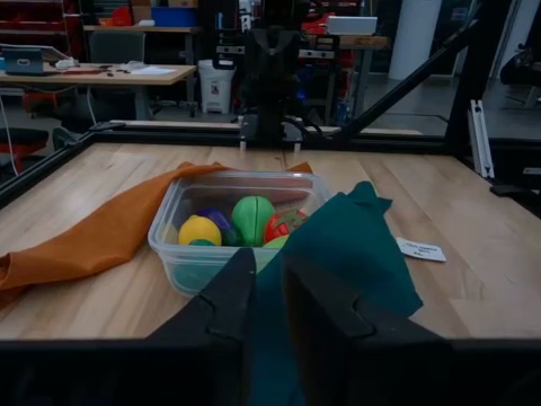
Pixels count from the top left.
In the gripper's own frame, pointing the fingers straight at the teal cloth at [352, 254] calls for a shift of 3 inches to the right and 3 inches down.
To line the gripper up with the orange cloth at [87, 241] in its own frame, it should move 7 inches to the left and 5 inches down.
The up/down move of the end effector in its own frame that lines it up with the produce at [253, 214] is 4 inches down.
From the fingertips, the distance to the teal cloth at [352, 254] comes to 7 inches.
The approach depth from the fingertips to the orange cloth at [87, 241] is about 10 inches.
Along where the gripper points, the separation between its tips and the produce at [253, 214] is 11 inches.
